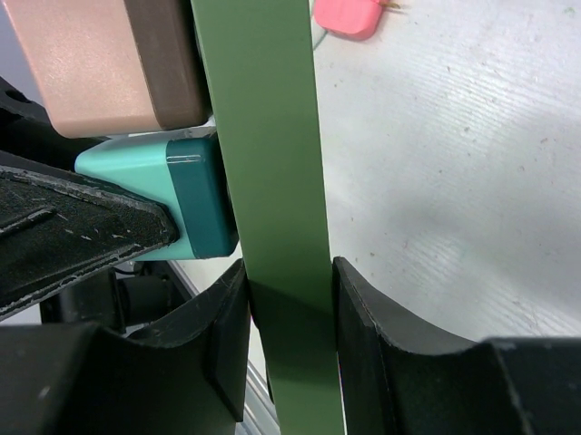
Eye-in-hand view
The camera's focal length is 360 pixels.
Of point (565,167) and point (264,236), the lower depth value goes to point (264,236).
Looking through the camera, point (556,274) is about 19.8 cm away.
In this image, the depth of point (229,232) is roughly 11.3 cm.
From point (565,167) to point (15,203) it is 24.9 cm.
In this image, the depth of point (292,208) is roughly 10.7 cm.
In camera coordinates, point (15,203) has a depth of 10.4 cm.
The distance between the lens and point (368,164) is 28.0 cm.
